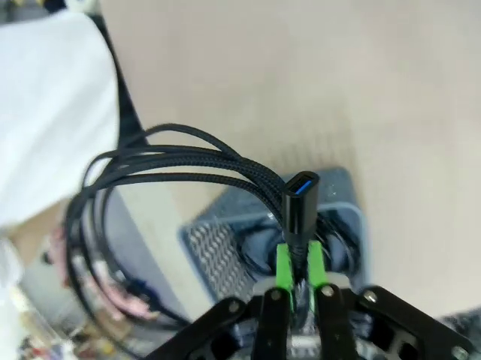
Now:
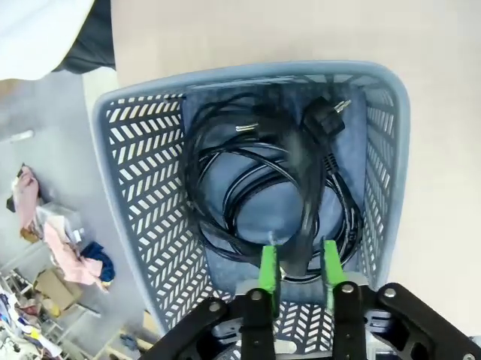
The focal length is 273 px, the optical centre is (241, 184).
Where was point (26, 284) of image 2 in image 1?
[75, 327]
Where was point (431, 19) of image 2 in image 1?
[391, 105]
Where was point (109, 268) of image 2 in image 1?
[154, 301]
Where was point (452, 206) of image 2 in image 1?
[423, 228]
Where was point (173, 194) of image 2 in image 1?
[230, 258]
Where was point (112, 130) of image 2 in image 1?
[188, 237]
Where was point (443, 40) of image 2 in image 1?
[401, 119]
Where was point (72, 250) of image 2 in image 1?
[117, 292]
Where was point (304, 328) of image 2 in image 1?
hidden
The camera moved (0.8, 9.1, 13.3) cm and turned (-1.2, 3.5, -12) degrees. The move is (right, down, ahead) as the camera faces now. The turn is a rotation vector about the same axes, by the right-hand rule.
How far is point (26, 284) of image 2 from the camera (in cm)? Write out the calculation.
Match in image 1: (75, 327)
Lens distortion: too large to triangulate
Estimated depth ~ 243.0 cm
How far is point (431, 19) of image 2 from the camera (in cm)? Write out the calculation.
Match in image 1: (391, 105)
Lens distortion: too large to triangulate
Estimated depth ~ 17.8 cm
